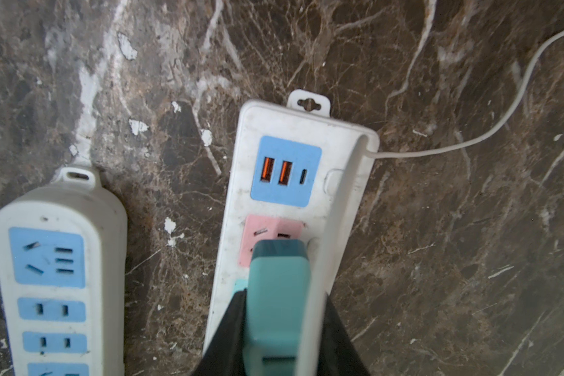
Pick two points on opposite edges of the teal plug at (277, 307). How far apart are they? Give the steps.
Physical span ≈ 2.1 cm
Edges: (246, 304), (303, 311)
Apparent span = √((303 − 246)² + (311 − 304)²) = 57 px
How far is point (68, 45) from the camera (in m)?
0.116
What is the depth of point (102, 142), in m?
0.132
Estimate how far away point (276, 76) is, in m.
0.133
